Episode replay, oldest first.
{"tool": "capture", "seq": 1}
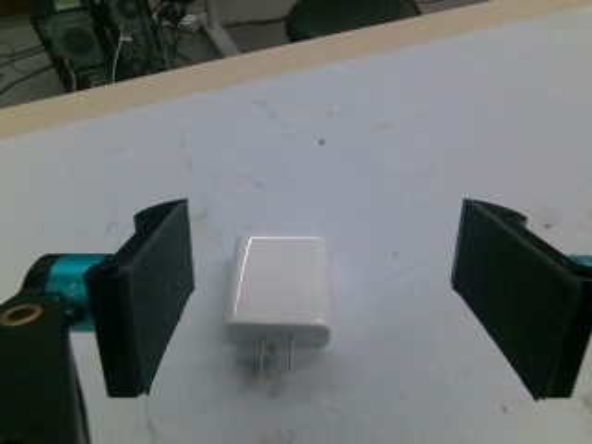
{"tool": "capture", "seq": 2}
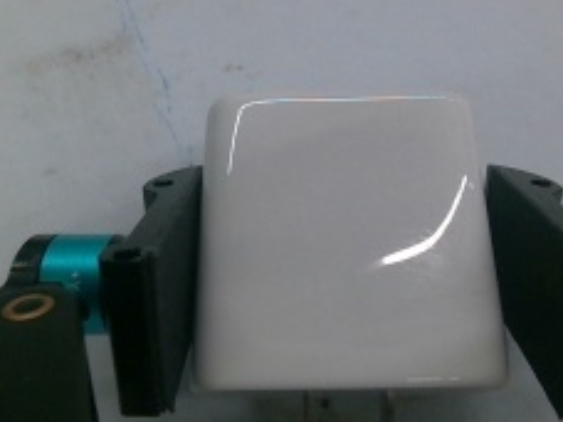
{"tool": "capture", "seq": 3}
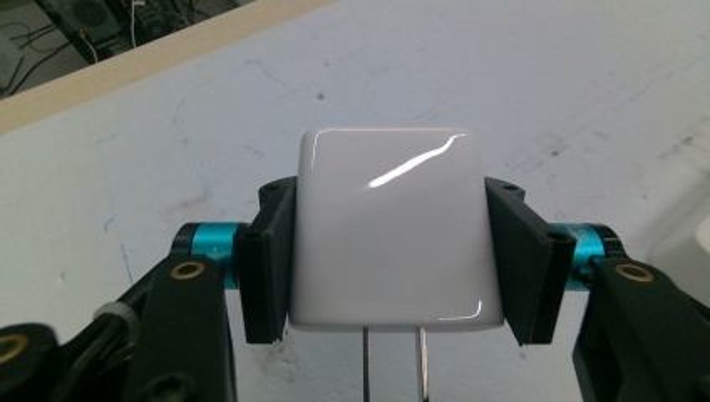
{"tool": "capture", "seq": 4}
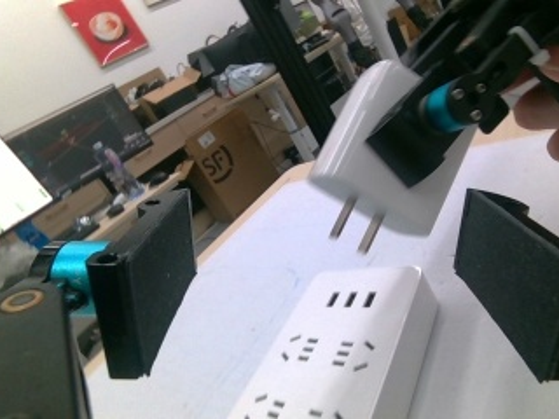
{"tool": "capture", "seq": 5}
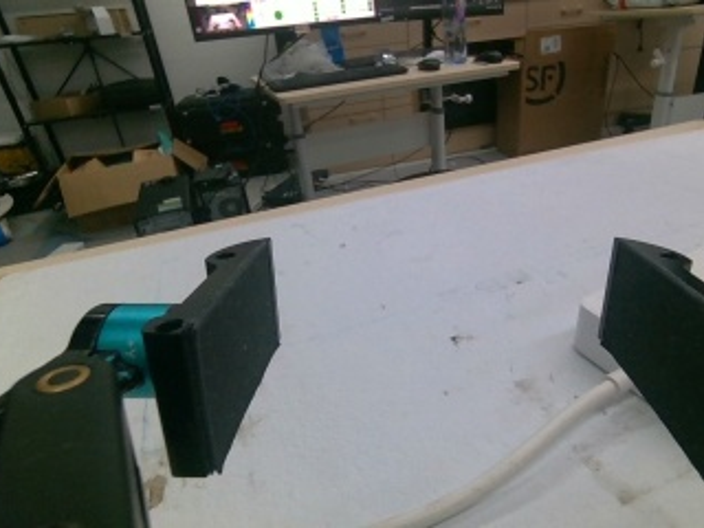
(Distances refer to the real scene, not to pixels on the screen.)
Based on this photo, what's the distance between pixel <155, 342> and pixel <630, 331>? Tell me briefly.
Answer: Pixel <155, 342> and pixel <630, 331> are 9.2 centimetres apart.
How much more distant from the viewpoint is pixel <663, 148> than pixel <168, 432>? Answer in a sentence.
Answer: In this image, pixel <663, 148> is behind pixel <168, 432> by roughly 44.8 centimetres.
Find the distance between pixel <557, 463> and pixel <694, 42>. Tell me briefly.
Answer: The 3D distance between pixel <557, 463> and pixel <694, 42> comes to 292.8 centimetres.
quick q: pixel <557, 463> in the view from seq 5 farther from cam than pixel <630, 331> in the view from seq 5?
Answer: yes
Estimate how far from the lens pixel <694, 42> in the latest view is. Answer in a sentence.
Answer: Pixel <694, 42> in the latest view lies at roughly 226.9 centimetres from the camera.
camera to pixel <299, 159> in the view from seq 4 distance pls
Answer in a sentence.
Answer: The image puts pixel <299, 159> in the view from seq 4 at a depth of 302.9 centimetres.
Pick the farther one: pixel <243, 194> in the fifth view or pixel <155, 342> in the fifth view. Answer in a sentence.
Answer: Looking at pixel <243, 194> in the fifth view and pixel <155, 342> in the fifth view, the one further back is pixel <243, 194> in the fifth view.
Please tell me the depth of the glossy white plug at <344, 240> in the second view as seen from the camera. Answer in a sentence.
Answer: Relative to the camera, the glossy white plug at <344, 240> in the second view sits at a depth of 8.1 centimetres.
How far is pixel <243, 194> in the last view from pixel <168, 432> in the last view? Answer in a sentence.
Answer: Measured point to point, pixel <243, 194> in the last view and pixel <168, 432> in the last view are 170.0 centimetres apart.
